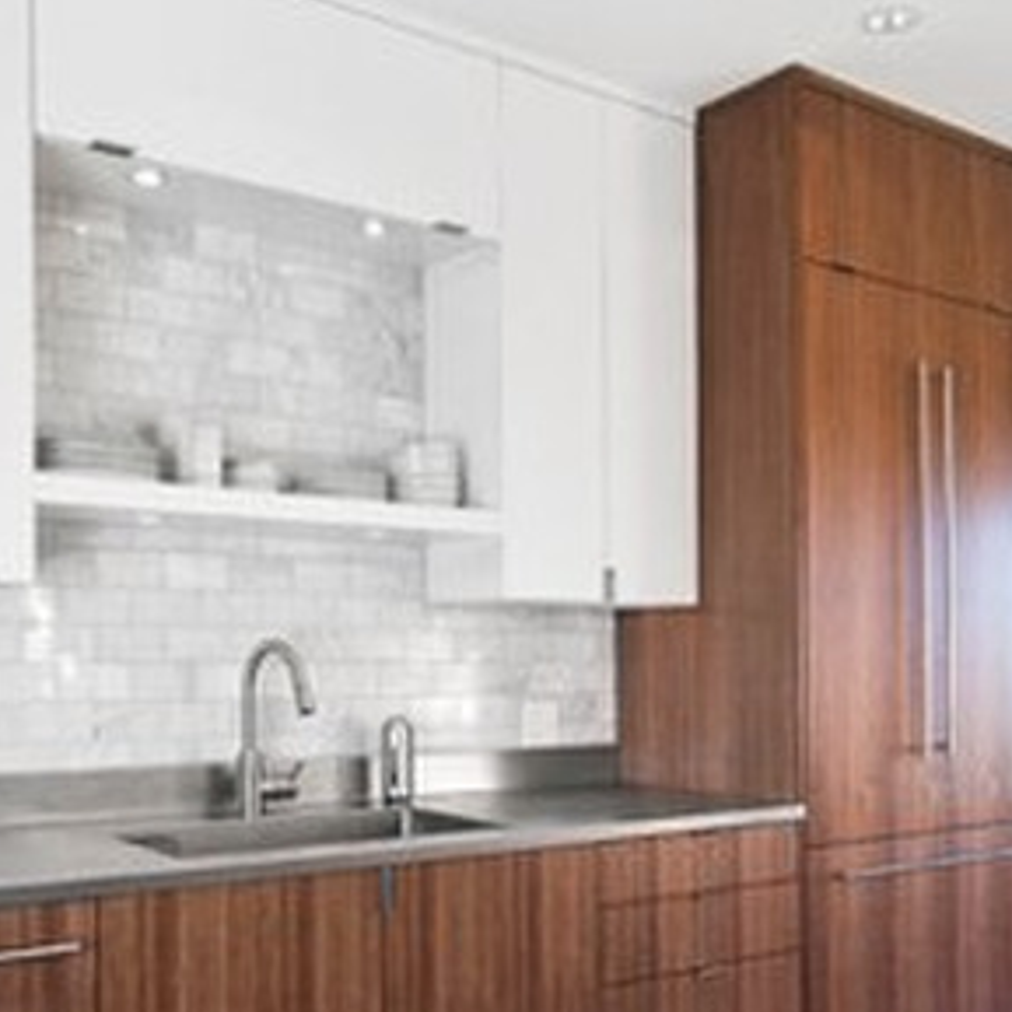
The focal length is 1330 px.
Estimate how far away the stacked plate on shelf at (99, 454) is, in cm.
265.6
